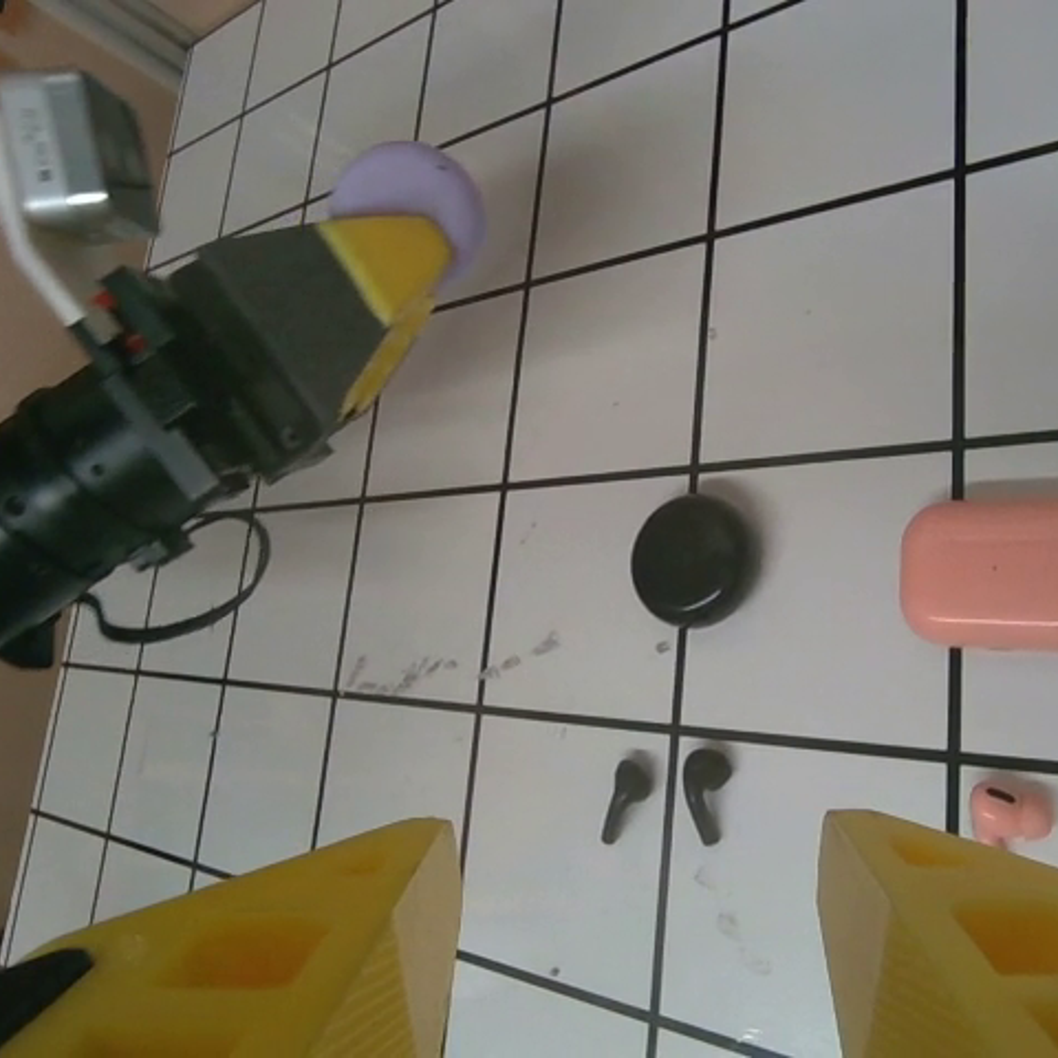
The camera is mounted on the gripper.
How far is the small salmon-pink earbud located at (1008, 810) from me, looking through this camera? Give it in inches. Round it. Digits only.
10
Tell me the actual length of the small salmon-pink earbud located at (1008, 810). Give it in inches. Round it. Digits only.
1
For the log: distance between the salmon-pink charging case located at (1003, 574) and the lilac blob located at (406, 177)? Give it in inches. Round it. Digits only.
9
So how far away from us is the lilac blob located at (406, 177) in this picture? Give it in inches. Round it. Digits only.
11
